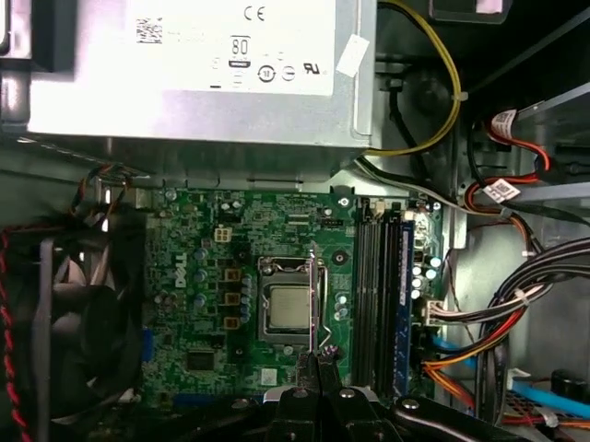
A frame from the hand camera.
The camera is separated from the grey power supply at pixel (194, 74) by 136 millimeters.
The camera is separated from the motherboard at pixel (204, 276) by 277 millimeters.
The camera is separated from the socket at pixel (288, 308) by 276 millimeters.
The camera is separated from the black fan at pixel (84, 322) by 167 millimeters.
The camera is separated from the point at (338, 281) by 283 millimeters.
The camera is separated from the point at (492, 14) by 143 millimeters.
